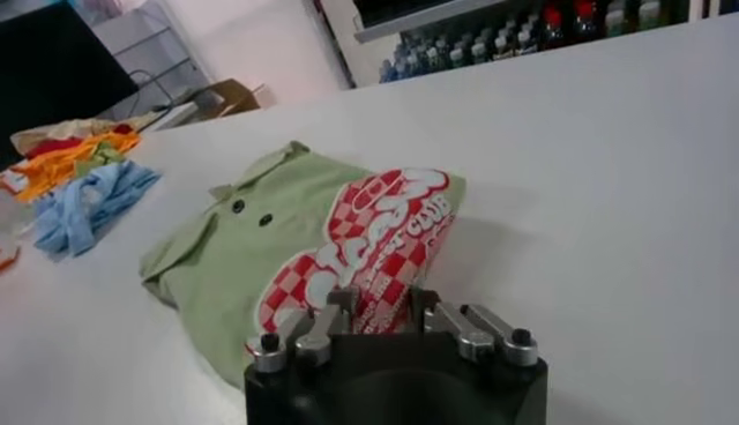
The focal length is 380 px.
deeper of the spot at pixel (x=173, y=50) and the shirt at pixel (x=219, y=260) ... spot at pixel (x=173, y=50)
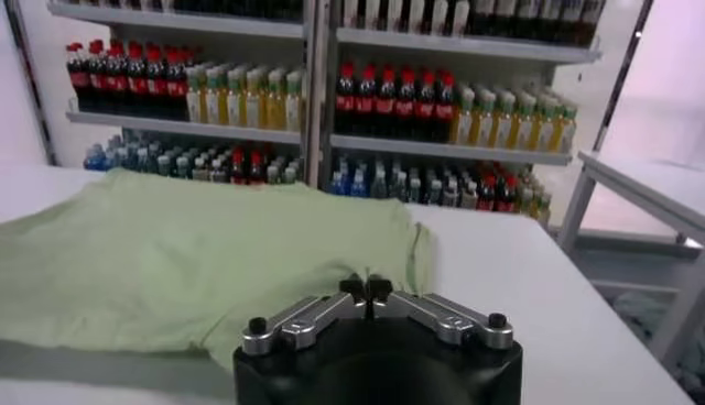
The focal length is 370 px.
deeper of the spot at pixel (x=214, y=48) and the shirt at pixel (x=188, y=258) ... spot at pixel (x=214, y=48)
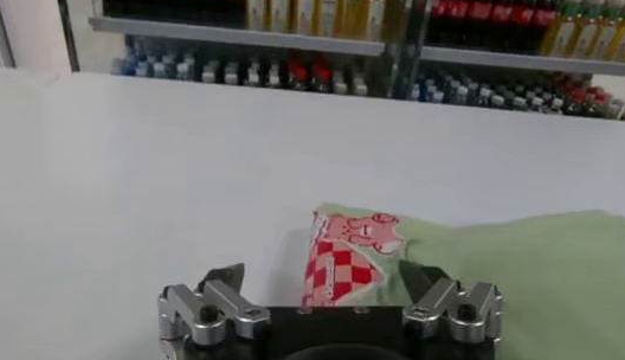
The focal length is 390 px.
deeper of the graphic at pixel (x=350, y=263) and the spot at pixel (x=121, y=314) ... graphic at pixel (x=350, y=263)
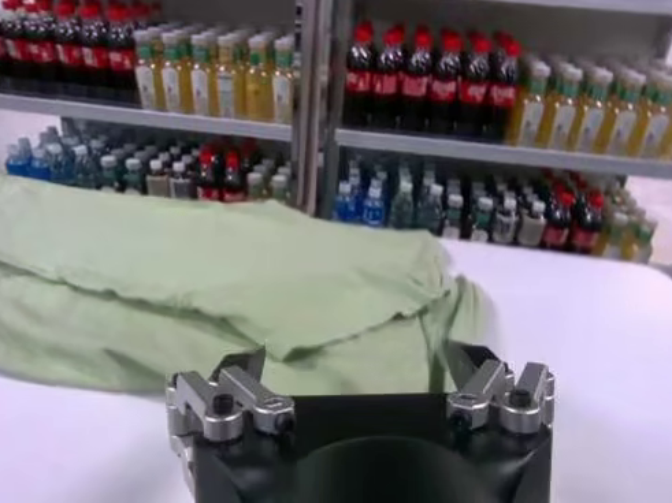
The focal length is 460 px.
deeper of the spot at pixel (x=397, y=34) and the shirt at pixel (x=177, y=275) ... spot at pixel (x=397, y=34)
